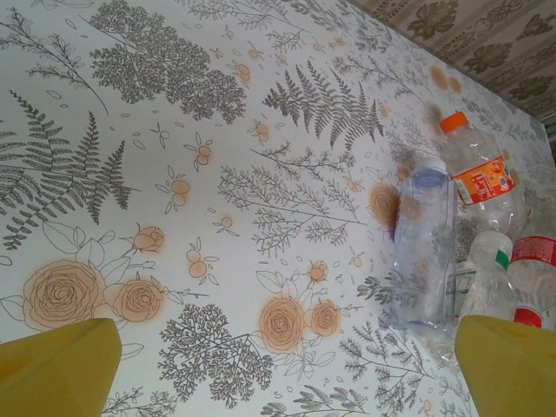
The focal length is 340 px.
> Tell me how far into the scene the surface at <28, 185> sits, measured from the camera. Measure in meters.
0.200 m
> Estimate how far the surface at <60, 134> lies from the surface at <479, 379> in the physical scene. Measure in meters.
0.250 m
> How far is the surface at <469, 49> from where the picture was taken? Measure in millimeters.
547 mm
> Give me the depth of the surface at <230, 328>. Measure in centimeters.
23.9 cm
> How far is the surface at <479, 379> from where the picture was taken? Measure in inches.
3.3 in
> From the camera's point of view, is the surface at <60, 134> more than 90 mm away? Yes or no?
Yes
